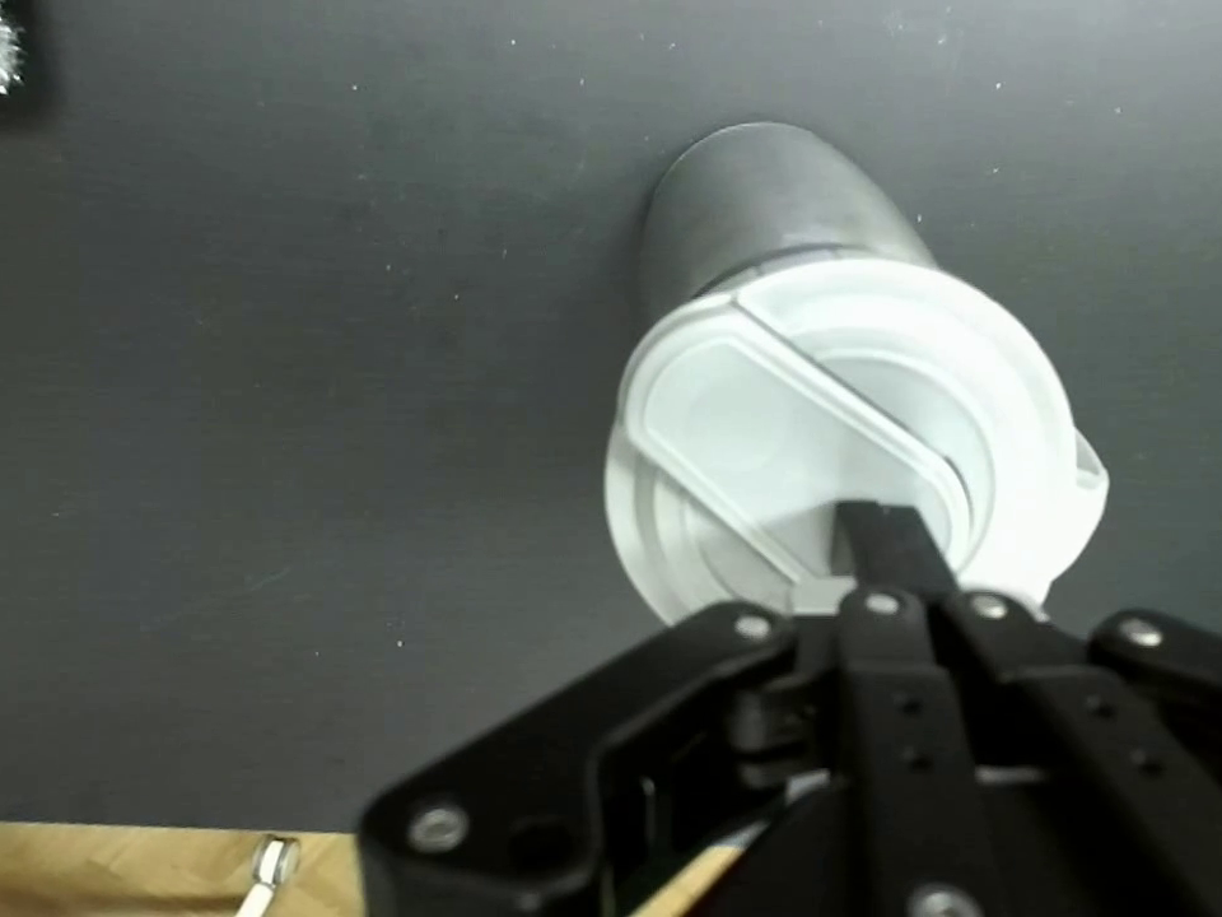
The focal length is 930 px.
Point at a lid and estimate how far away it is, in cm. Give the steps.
Pixel: (831, 386)
Edge pixels: (610, 447), (1071, 423)
Size in the image = √((1071 − 610)² + (447 − 423)²) = 462 px
Physical size ≈ 8.7 cm
Depth = focal length × physical size / size in the image = 930 × 8.7 / 462 = 17.5 cm
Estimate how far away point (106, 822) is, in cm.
51.8
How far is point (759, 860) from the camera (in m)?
0.086
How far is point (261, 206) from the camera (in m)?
0.385
